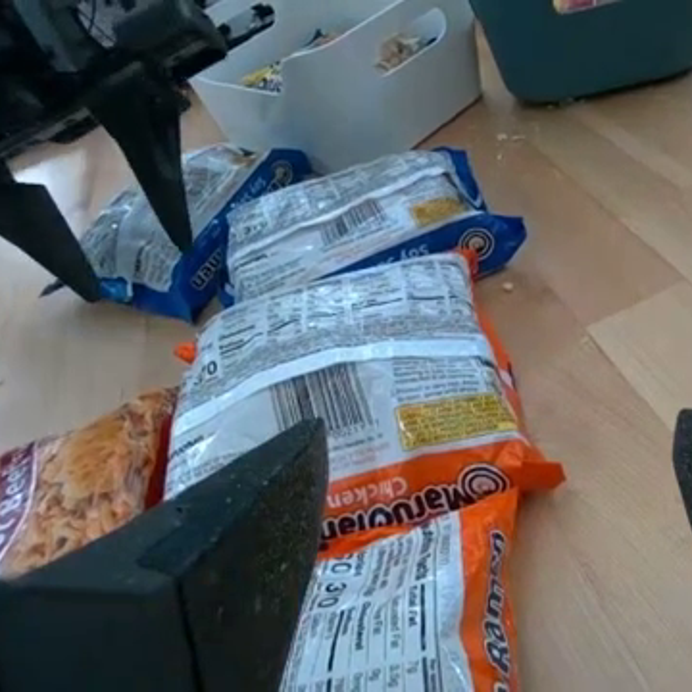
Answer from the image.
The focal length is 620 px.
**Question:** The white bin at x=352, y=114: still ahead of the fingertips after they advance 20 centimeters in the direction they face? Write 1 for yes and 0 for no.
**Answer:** 1

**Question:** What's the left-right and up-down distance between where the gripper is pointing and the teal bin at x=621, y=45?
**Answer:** Right 9.4 centimeters, up 9.7 centimeters.

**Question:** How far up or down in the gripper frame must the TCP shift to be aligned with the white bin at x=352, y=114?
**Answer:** Up 5.9 centimeters.

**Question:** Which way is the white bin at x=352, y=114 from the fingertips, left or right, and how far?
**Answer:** Left 6.1 centimeters.

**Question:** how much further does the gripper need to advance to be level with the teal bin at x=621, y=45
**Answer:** 29.8 centimeters.

